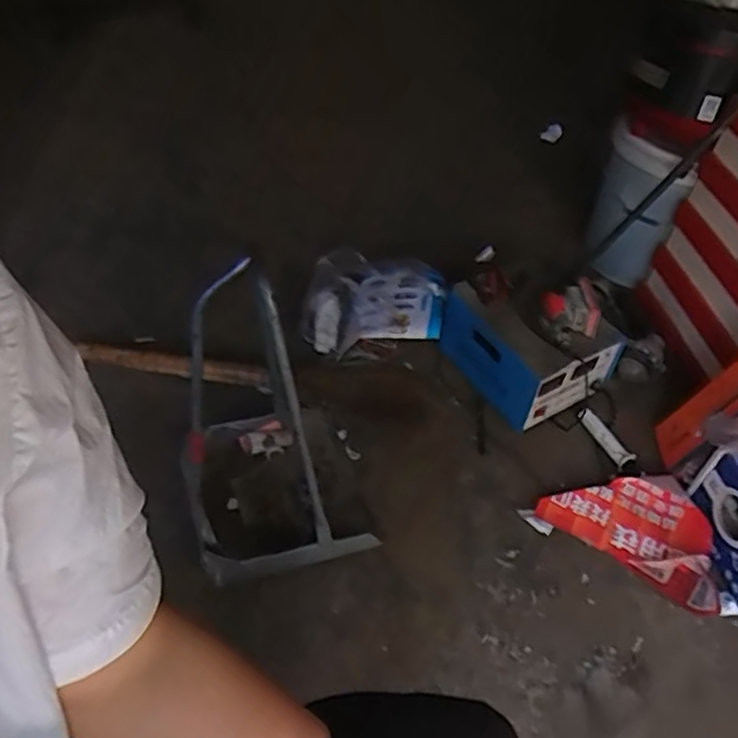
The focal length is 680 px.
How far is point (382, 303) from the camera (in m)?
1.397
